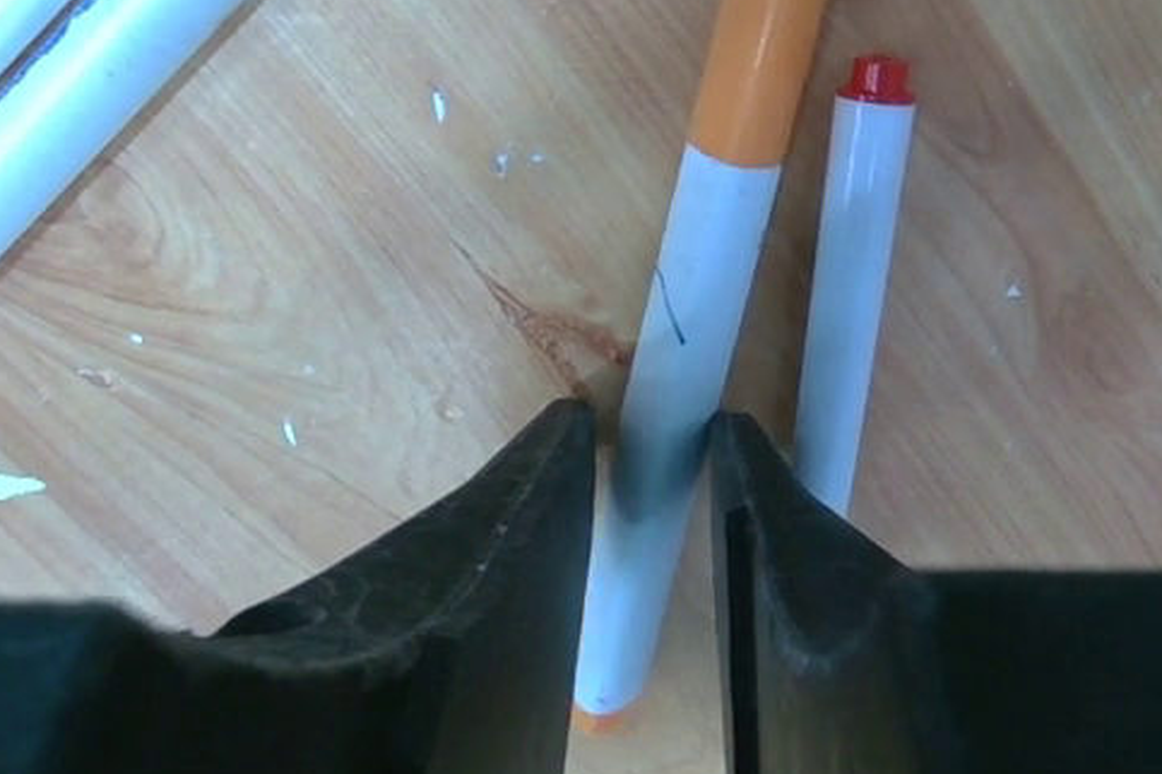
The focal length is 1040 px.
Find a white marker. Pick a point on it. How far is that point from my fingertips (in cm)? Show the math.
Where the fingertips would meet: pixel (648, 427), depth ≈ 14.9 cm
White marker: pixel (773, 1), depth ≈ 12.2 cm
Ahead = object depth - fingertip depth = 12.2 - 14.9 = -2.7 cm
Right of the fingertips ≈ 1.6 cm
Down from the fingertips ≈ -5.4 cm
Straight-line distance = √(ahead² + right² + down²) = √((-2.7)² + 1.6² + (-5.4)²) = 6.2 cm
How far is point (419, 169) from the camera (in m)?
0.138
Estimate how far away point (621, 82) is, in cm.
13.4
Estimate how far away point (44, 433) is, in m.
0.151
